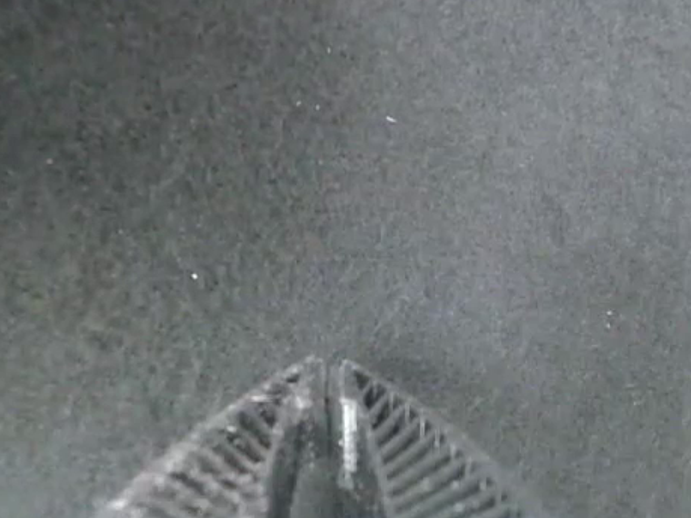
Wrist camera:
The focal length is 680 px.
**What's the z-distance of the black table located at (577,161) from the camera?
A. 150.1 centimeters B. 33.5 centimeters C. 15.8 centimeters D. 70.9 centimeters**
C.

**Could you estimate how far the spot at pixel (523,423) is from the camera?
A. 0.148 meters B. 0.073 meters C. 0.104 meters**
A.

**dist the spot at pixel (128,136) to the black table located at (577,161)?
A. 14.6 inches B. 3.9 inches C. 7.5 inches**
B.

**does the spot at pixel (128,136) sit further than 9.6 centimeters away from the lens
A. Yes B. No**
A.

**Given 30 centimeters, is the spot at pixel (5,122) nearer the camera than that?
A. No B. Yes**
B.

